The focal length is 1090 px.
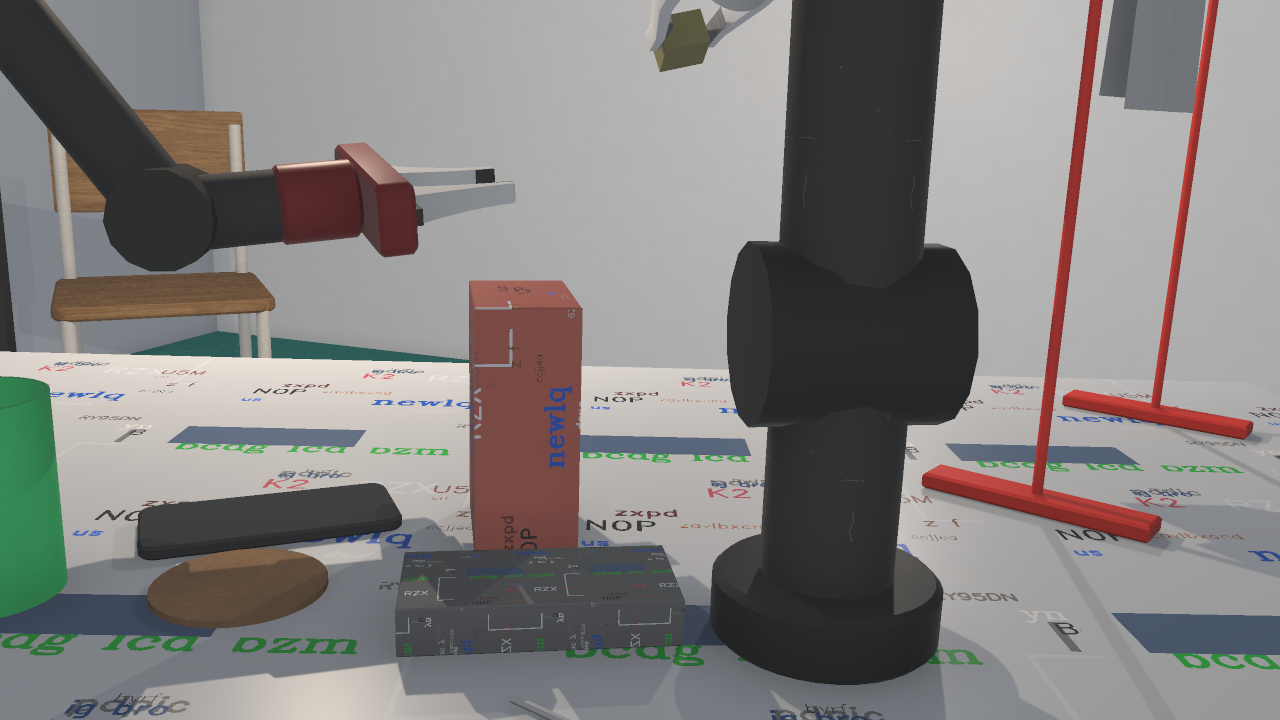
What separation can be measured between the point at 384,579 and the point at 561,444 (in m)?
0.128

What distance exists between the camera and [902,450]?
1.779ft

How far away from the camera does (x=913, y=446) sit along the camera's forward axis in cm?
91.5

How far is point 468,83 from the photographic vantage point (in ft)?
11.941

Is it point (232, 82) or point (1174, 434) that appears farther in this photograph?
point (232, 82)

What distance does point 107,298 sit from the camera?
231.9 centimetres

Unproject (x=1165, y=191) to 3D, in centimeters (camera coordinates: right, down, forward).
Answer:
(145.7, -46.7, 302.0)

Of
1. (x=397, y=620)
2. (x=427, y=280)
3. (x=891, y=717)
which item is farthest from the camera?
(x=427, y=280)

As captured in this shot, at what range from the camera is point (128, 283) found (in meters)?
2.506

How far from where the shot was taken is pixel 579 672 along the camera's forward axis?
534 millimetres

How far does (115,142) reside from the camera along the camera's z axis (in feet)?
2.344

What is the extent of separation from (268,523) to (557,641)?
9.32 inches

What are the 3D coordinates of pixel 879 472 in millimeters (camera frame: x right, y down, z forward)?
(117, 55, 532)

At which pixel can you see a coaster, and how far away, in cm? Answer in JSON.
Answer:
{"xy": [237, 588], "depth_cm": 60.3}

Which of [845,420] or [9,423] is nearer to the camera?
[845,420]

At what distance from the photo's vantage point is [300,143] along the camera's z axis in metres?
3.901

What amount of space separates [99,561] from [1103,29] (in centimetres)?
301.4

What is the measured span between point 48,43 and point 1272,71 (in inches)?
119.64
